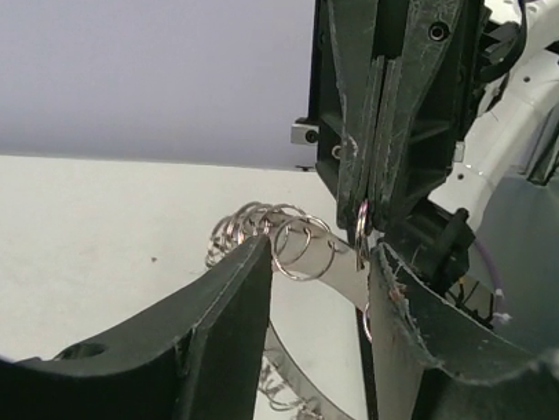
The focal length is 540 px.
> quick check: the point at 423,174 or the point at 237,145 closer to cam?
point at 423,174
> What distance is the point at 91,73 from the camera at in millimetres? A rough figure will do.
775
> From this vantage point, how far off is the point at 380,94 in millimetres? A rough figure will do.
197
